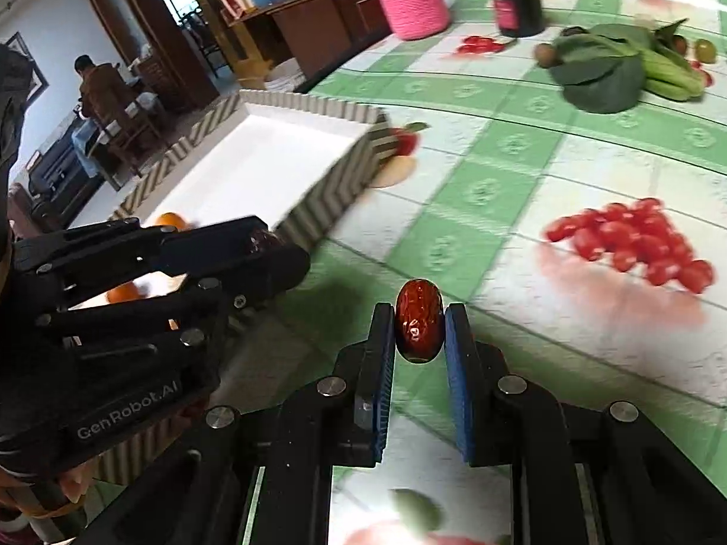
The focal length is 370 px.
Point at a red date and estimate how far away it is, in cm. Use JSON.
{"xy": [420, 322], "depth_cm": 11.2}
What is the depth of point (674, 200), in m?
0.168
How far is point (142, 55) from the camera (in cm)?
287.7
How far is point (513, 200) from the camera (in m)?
0.206
